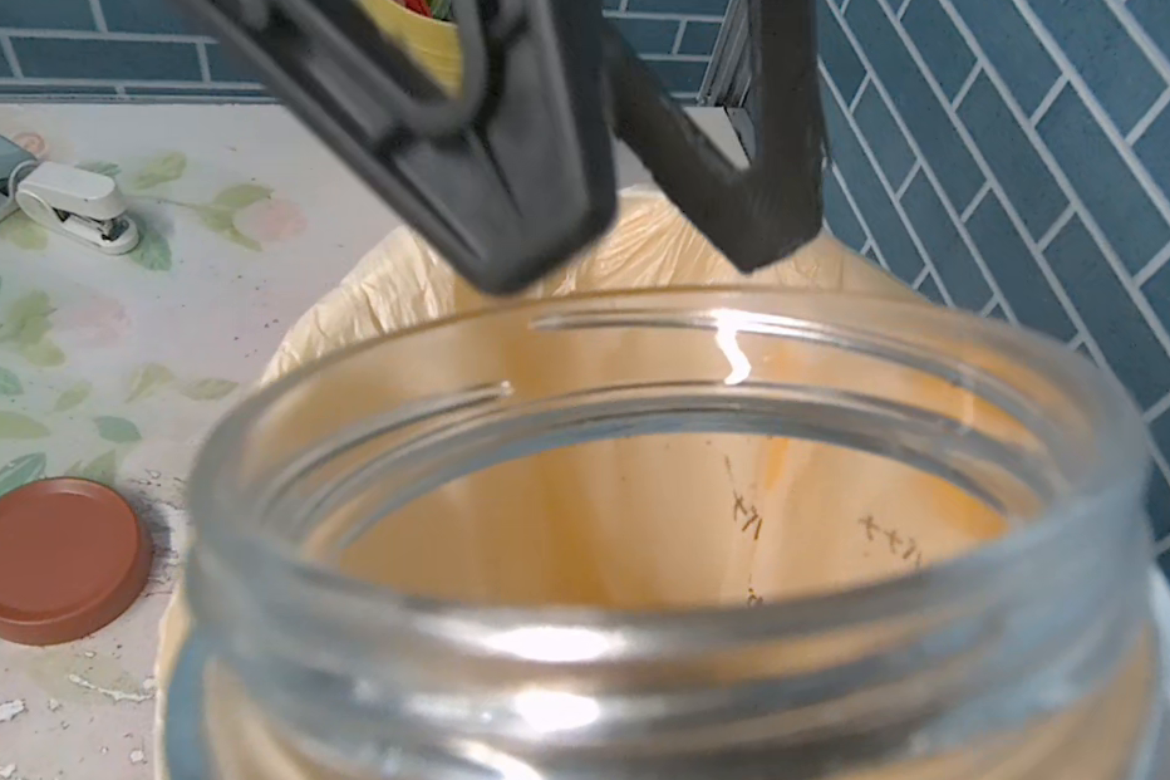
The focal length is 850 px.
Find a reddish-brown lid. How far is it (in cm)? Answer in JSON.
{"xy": [54, 552], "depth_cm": 44.2}
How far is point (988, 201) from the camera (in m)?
0.580
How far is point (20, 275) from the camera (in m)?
0.524
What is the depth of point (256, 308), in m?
0.563
